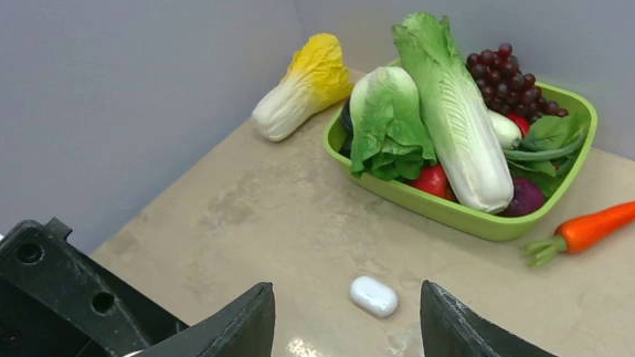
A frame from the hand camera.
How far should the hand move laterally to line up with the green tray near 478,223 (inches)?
6.6in to the right
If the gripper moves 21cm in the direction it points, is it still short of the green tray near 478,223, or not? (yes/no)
yes
